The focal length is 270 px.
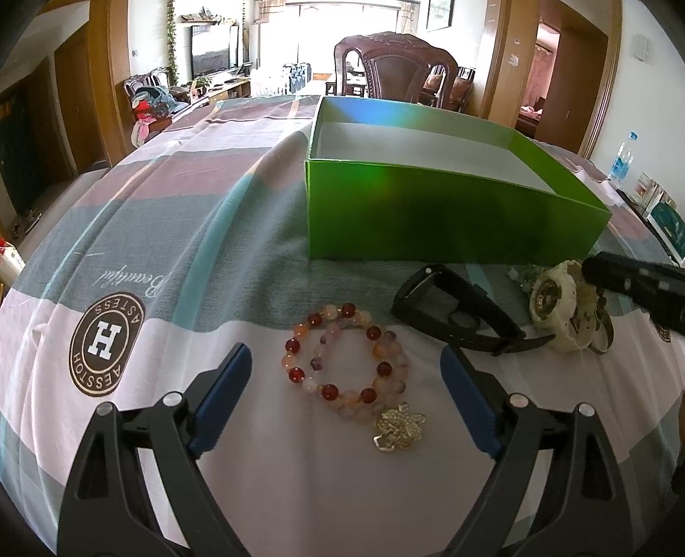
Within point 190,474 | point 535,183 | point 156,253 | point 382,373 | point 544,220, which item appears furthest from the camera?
point 535,183

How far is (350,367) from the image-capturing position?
13.3 cm

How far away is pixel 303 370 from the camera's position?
129 millimetres

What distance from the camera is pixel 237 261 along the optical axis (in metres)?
0.17

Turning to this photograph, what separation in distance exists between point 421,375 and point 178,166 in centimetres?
35.9

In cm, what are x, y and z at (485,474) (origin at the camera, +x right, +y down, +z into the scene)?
(7.1, 9.9, 9.3)

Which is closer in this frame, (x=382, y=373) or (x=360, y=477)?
(x=360, y=477)

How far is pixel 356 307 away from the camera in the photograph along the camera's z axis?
0.16 meters

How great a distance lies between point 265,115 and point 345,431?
52.1 centimetres

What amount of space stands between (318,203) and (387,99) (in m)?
0.90

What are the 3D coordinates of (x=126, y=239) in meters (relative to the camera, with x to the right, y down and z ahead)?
(-0.202, -0.035, 0.188)

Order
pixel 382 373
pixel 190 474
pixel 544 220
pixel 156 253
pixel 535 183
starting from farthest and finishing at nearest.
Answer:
1. pixel 535 183
2. pixel 156 253
3. pixel 544 220
4. pixel 382 373
5. pixel 190 474

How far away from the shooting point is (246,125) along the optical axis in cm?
38.8

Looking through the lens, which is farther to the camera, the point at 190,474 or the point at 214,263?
the point at 214,263

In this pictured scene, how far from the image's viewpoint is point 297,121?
1.332 ft

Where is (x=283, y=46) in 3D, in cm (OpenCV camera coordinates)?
(-114.3, -437.3, 355.0)

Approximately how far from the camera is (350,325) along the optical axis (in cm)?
14.8

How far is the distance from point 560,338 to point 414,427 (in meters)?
0.12

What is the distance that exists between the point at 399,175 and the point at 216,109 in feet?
1.92

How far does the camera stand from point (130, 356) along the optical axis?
0.12 meters

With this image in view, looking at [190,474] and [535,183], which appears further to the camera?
[535,183]

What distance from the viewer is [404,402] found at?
0.388 ft

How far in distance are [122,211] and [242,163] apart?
157mm
